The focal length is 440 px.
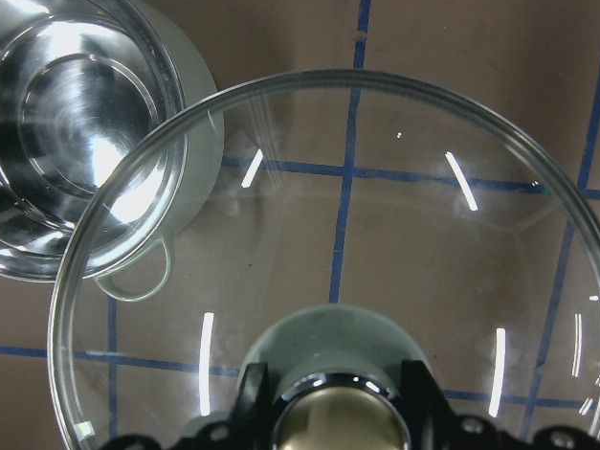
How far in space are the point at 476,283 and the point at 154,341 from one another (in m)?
0.36

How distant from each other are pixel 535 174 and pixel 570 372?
381 mm

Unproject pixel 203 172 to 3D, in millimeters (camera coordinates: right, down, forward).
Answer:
(-86, -47, 396)

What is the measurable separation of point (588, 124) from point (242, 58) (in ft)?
1.13

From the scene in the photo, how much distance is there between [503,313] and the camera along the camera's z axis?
46.7cm

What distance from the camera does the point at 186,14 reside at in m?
0.43

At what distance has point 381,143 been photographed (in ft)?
1.42

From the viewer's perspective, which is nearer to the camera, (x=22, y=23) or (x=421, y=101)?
(x=421, y=101)

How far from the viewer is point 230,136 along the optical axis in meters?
0.44

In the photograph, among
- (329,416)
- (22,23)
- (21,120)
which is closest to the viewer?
(329,416)

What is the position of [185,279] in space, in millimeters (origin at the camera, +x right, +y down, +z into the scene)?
(-124, 59, 481)

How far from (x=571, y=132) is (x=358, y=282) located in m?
0.26

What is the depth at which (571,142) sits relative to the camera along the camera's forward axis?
0.43 m

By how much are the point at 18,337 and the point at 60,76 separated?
0.30 meters

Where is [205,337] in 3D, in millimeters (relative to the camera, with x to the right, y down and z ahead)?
(-105, 125, 493)

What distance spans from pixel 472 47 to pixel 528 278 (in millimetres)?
240

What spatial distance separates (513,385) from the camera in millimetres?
474

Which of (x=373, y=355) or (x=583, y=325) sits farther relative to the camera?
(x=583, y=325)

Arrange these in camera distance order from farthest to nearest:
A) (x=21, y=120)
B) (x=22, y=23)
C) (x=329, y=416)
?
(x=21, y=120) → (x=22, y=23) → (x=329, y=416)

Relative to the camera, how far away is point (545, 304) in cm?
45.8

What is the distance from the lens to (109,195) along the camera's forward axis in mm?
187

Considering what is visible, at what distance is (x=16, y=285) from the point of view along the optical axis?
49.3 centimetres

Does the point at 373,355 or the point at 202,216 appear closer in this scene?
the point at 373,355
